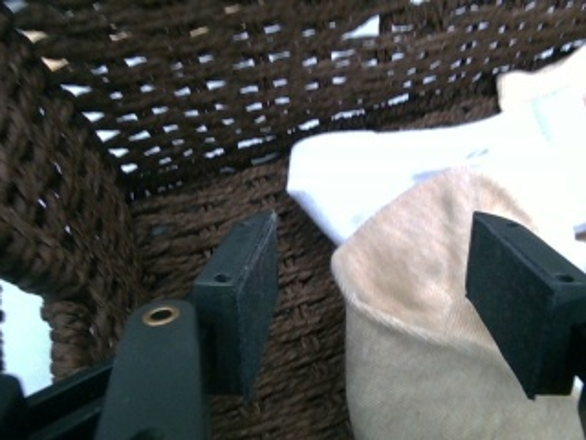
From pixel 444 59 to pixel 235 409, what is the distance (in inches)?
7.29

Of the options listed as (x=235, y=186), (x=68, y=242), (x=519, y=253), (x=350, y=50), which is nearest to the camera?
(x=519, y=253)

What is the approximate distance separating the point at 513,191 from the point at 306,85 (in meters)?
0.100

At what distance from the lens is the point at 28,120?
12.2 cm

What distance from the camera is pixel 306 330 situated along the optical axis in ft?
0.539

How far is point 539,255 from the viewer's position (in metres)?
0.073

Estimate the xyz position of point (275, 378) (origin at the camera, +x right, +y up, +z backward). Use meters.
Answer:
(-0.006, -0.062, -0.157)

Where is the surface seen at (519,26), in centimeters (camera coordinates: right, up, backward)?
(11.4, 9.8, -18.9)

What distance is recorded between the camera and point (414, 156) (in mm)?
187

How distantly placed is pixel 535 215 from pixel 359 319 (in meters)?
0.085

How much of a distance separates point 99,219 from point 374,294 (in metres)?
0.101

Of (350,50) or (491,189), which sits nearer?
(491,189)

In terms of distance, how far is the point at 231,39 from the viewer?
0.513 feet

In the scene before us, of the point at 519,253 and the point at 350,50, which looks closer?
the point at 519,253

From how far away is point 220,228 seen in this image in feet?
0.631

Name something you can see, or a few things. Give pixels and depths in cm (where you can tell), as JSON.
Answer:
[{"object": "beige cloth", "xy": [409, 303], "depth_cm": 12.5}, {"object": "white cloth", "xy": [482, 145]}]

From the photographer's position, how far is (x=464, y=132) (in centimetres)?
19.1

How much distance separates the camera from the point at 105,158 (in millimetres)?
177
